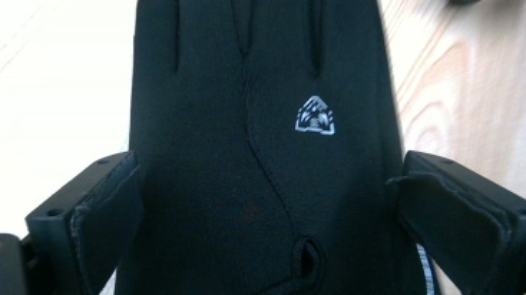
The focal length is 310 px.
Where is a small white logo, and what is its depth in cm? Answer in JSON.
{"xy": [314, 116], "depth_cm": 11.5}
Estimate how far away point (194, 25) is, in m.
0.129
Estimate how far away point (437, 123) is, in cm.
13.7
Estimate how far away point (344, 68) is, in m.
0.124
